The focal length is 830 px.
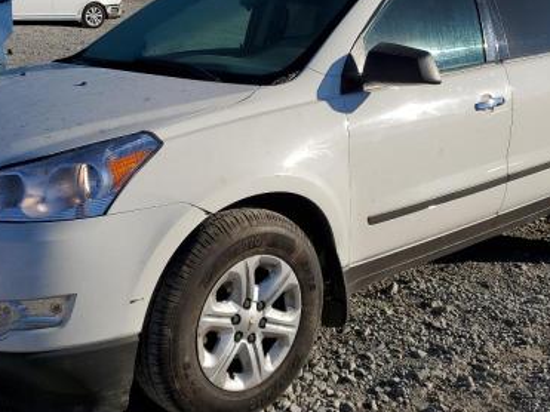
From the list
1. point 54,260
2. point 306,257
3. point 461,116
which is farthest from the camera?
point 461,116

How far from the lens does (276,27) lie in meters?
3.79

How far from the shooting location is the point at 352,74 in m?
3.32

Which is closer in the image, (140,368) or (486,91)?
(140,368)

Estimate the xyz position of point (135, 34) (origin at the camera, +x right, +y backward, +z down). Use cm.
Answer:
(-70, -417, -86)

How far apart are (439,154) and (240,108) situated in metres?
1.07

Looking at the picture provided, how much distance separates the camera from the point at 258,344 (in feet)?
10.0

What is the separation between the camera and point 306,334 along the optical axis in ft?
10.5

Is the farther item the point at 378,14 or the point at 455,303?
the point at 455,303

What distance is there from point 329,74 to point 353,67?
0.12m

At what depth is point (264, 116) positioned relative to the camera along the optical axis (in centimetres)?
304

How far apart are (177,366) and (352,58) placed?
143 cm

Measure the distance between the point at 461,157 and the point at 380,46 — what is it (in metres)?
0.76

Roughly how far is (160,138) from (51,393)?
901 mm

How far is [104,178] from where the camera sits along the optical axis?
2630 mm

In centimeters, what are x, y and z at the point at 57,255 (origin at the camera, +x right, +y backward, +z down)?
(-66, -252, 15)

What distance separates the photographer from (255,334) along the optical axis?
10.00 ft

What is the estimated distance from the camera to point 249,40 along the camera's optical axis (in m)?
3.85

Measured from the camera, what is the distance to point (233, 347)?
2985 millimetres

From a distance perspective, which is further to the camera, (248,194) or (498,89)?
(498,89)

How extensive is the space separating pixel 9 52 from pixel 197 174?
11204 mm

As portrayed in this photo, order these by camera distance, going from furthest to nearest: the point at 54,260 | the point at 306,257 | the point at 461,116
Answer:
the point at 461,116, the point at 306,257, the point at 54,260

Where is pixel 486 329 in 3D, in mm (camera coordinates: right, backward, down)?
(1022, -4022, 596)
